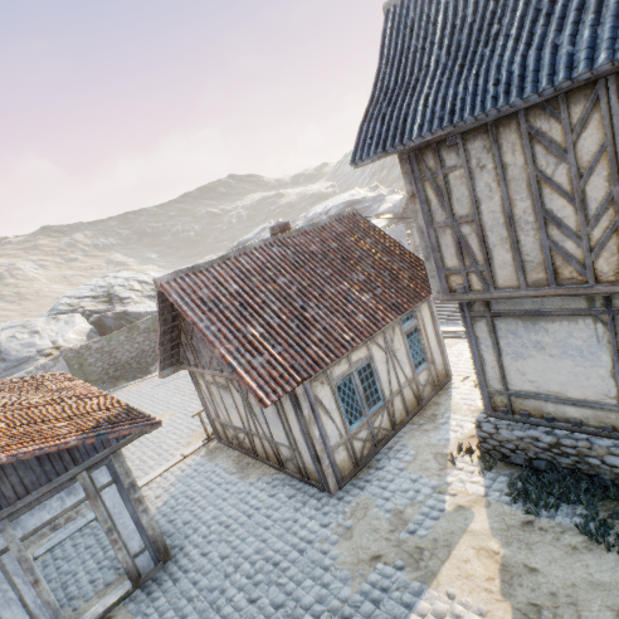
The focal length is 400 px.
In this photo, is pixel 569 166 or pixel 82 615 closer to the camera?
pixel 569 166

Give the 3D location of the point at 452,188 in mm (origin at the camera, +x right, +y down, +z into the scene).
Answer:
(2485, -2116, 6974)

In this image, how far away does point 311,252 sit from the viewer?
484 inches

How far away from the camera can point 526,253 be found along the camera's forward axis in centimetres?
652

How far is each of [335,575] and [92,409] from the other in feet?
23.7

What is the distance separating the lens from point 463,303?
27.3 feet

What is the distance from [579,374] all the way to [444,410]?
15.4 ft

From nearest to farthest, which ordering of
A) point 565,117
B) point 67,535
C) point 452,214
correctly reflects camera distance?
point 565,117, point 452,214, point 67,535

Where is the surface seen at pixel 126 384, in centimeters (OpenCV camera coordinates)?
(-1119, 456, 2468)

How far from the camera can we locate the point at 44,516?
306 inches

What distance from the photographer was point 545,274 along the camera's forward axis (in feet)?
21.1

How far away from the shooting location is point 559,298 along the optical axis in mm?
7000

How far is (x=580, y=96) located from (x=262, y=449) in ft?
34.7

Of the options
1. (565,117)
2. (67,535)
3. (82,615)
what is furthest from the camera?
(67,535)

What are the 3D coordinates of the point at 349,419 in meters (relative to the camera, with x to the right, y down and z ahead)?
(0.99, 2.72, 10.02)

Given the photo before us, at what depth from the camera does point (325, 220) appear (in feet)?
44.6

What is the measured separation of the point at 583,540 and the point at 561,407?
2.23m

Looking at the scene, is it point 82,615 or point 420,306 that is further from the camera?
point 420,306

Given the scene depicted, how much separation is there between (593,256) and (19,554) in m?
11.0

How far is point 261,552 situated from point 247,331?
15.7ft

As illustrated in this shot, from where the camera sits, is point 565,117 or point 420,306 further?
point 420,306

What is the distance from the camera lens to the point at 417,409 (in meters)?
11.8

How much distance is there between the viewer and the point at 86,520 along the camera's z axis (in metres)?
11.9
